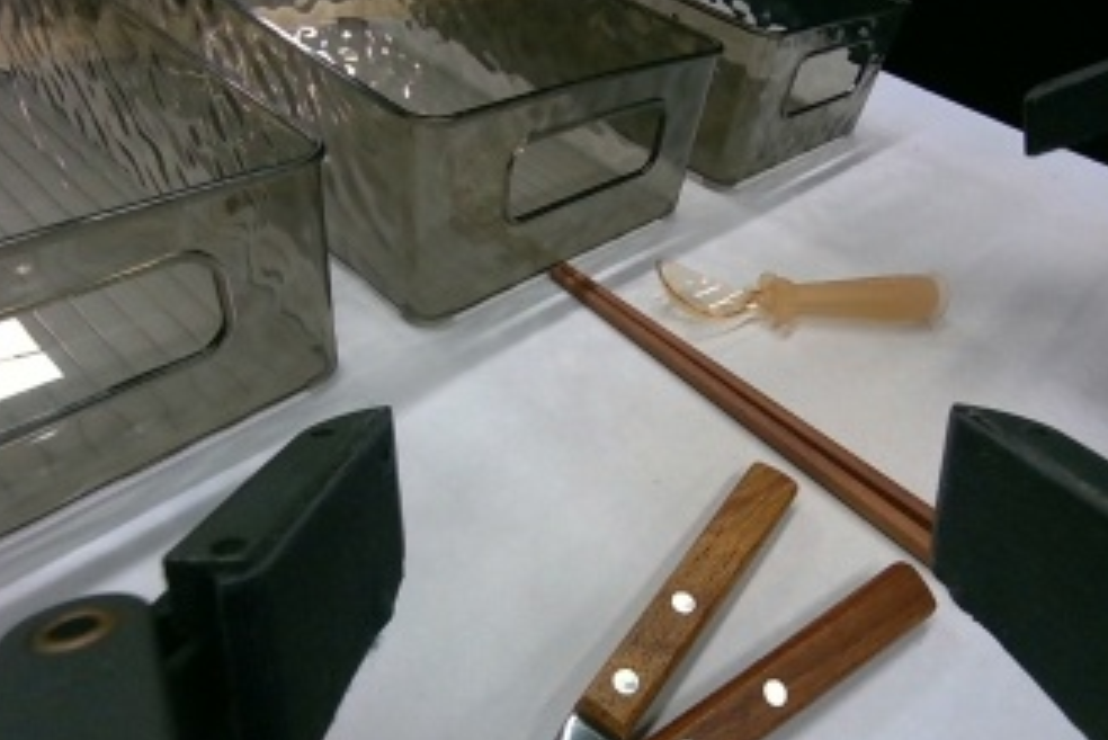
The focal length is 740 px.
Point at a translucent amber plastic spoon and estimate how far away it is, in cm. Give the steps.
Pixel: (896, 299)
Edges: (669, 290), (945, 305)
Apparent size = sqrt((945 - 669)^2 + (305 - 290)^2) = 276 px
Real size ≈ 11.7 cm
Distance from the camera = focal length * real size / apparent size = 740 * 11.7 / 276 = 31.4 cm
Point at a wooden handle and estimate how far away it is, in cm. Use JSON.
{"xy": [613, 704], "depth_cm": 16.1}
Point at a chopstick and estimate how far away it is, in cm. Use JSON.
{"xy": [876, 498], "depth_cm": 23.2}
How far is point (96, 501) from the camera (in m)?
0.186
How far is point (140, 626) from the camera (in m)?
0.060
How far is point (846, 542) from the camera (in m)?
0.220
